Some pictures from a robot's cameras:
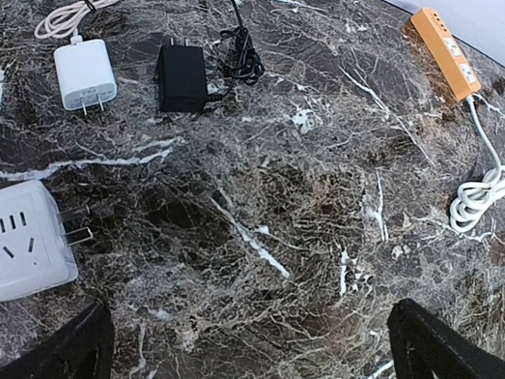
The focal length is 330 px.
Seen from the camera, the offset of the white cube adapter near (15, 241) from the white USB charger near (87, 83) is 1 cm left, 9 cm down and 8 cm back.
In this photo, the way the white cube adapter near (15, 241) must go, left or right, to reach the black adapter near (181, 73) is right.
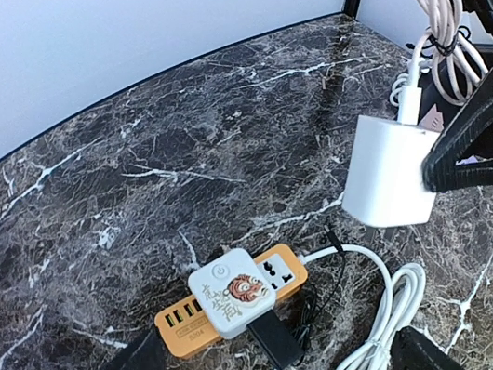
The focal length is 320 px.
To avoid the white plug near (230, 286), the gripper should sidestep right.
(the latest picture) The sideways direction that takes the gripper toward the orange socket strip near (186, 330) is left.
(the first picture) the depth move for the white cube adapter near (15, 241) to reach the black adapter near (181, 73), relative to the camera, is farther
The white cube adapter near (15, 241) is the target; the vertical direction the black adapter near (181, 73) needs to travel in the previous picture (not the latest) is down.
